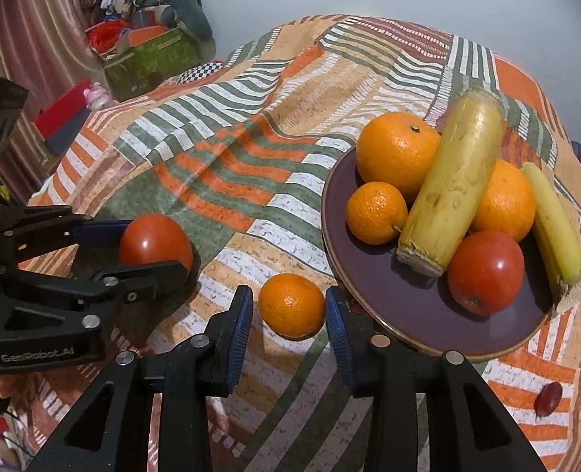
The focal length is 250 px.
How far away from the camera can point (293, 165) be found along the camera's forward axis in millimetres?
196

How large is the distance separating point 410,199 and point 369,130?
0.05 meters

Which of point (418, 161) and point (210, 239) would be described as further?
point (210, 239)

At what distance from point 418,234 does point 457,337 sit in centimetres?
6.2

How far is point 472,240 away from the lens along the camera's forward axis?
0.358 feet

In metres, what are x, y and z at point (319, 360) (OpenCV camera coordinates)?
(0.015, 0.063, 0.116)

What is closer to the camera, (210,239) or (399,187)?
(399,187)

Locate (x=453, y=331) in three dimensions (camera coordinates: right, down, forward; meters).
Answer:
(0.089, 0.053, 0.110)

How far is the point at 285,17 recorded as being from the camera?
36.28 inches

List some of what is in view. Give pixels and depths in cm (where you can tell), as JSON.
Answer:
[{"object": "small mandarin", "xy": [375, 210], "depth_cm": 13.2}, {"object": "dark purple plate", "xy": [415, 321], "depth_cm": 11.8}, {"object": "banana", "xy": [555, 224]}, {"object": "long yellow-green stalk", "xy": [452, 182], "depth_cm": 10.4}, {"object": "small dark red fruit", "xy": [548, 399]}, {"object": "tomato", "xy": [484, 271], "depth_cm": 9.6}]

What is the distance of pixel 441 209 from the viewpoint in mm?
108

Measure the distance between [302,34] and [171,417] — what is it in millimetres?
506

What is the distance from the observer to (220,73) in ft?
1.25

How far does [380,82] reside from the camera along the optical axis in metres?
0.29

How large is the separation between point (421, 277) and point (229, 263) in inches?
4.72

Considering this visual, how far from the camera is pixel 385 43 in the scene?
305 mm

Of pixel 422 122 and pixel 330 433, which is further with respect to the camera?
pixel 422 122

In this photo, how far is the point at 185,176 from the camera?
19.8 cm
